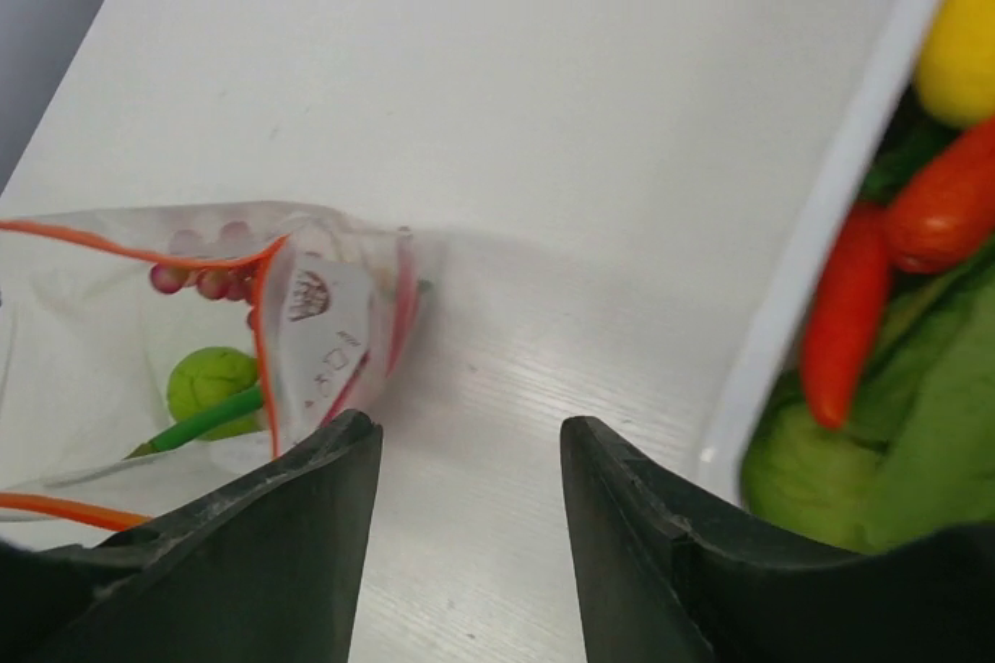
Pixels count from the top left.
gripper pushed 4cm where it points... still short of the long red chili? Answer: Yes
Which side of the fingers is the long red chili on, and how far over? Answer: Right by 16.4cm
